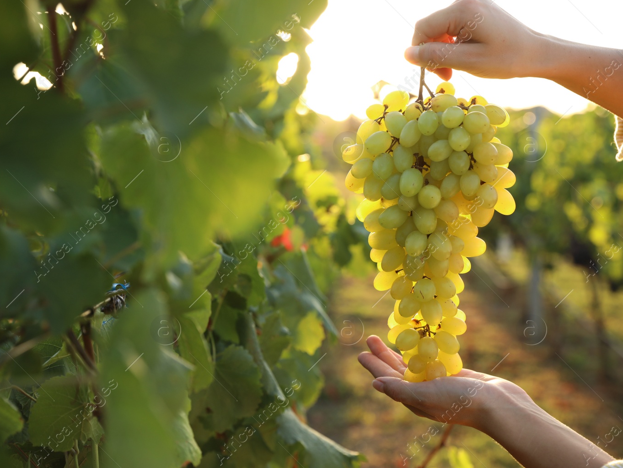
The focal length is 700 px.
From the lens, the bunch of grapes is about 67.7 cm away.
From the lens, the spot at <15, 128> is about 35.6 cm away.
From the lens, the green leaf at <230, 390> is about 75.3 cm away.
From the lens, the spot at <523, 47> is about 81.9 cm away.
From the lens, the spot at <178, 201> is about 36.7 cm away.
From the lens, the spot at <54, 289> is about 41.6 cm away.
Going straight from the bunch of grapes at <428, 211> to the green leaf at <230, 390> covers 28.1 cm.
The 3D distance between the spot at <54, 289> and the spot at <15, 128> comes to 10.4 cm.
